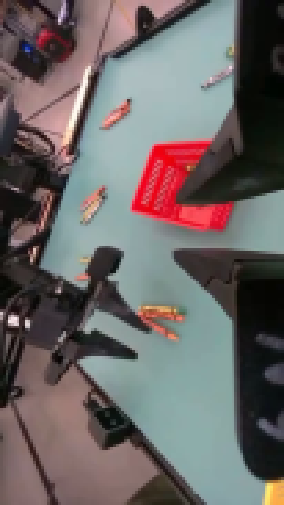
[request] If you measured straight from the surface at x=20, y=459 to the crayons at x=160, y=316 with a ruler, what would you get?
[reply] 273 centimeters
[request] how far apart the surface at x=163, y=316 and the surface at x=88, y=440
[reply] 176 centimeters
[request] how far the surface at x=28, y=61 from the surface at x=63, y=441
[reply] 531 centimeters
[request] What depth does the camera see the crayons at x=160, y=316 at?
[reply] 38 centimeters
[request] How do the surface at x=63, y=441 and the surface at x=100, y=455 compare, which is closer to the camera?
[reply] the surface at x=100, y=455
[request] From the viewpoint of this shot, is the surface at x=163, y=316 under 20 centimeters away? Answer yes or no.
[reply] no
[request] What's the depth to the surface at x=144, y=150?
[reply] 51 centimeters
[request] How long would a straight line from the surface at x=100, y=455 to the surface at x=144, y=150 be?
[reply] 182 centimeters
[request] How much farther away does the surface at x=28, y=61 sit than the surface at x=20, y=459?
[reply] 203 centimeters
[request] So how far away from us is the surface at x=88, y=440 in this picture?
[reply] 165 centimeters
